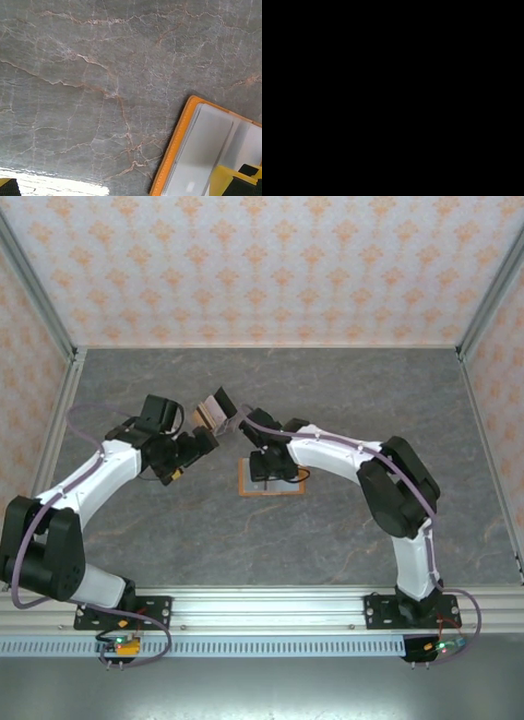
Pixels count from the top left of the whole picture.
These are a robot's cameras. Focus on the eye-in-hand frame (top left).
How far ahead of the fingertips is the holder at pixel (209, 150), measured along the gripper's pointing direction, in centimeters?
12.2 centimetres
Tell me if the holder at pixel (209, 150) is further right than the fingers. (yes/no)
yes
